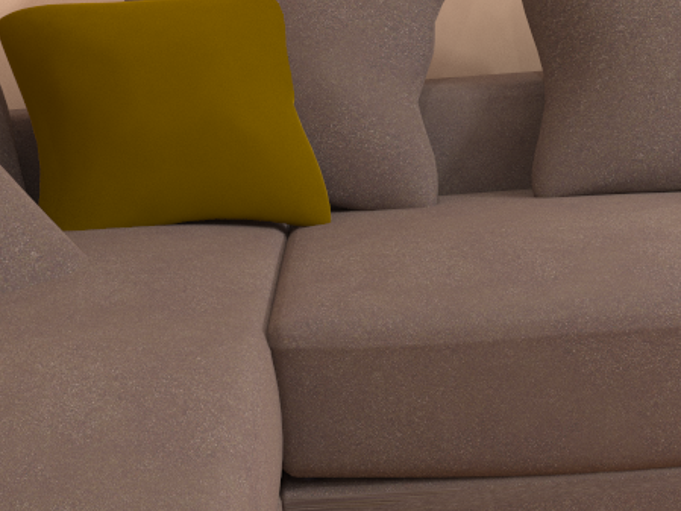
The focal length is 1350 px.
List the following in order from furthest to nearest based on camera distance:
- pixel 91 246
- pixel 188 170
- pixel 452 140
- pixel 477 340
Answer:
pixel 452 140
pixel 188 170
pixel 91 246
pixel 477 340

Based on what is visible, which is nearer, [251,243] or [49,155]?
[251,243]

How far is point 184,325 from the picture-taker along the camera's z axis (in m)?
1.85

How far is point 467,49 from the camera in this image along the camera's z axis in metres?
3.21

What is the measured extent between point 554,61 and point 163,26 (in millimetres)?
770

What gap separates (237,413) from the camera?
5.10ft

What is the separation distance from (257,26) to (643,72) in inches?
29.5

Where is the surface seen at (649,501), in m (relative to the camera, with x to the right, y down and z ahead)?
(0.44, 0.35, 1.92)

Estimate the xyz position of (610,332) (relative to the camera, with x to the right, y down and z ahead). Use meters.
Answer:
(0.37, 0.11, 1.85)

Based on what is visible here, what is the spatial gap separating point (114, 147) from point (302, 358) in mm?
807

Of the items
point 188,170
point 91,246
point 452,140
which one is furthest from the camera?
point 452,140

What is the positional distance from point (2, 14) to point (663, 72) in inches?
62.1

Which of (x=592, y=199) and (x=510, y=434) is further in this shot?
(x=592, y=199)

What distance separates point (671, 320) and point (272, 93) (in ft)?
3.38

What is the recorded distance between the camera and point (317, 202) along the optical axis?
8.38 feet

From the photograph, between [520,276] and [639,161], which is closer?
[520,276]

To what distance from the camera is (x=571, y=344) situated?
6.09 feet

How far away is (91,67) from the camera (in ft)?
8.35

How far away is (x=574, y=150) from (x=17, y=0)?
142cm

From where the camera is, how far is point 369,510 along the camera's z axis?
1922 mm

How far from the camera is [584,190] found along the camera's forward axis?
257 centimetres

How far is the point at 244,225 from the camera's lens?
8.46 feet

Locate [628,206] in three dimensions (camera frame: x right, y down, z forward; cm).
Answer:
(50, -8, 235)
